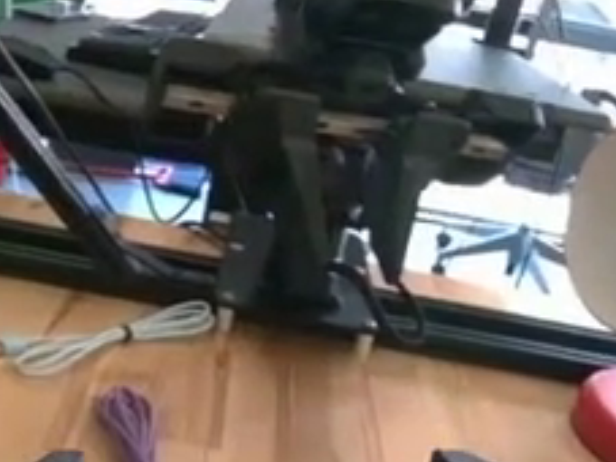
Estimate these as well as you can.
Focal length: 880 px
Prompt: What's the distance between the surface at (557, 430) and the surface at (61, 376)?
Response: 34.4 cm.

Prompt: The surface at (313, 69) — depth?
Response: 41.4 cm.

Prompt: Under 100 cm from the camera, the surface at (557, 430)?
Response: Yep.

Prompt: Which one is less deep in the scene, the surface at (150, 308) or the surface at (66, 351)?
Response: The surface at (66, 351).

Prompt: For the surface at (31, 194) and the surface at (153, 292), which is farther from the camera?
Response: The surface at (31, 194).

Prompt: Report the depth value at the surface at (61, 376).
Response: 54.3 cm.

